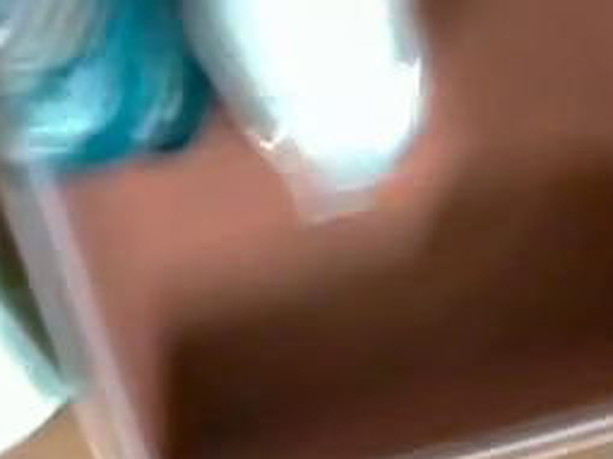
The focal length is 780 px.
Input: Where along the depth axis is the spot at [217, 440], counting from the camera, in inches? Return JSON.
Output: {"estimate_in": 12.1}
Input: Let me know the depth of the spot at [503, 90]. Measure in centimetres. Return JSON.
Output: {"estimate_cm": 30.0}
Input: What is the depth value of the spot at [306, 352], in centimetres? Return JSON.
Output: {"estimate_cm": 31.6}
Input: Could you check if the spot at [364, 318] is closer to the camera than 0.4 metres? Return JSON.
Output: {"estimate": true}
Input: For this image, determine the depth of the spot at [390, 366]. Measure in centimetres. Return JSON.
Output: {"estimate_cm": 31.5}
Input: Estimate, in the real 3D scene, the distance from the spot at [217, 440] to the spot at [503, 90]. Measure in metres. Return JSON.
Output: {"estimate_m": 0.175}
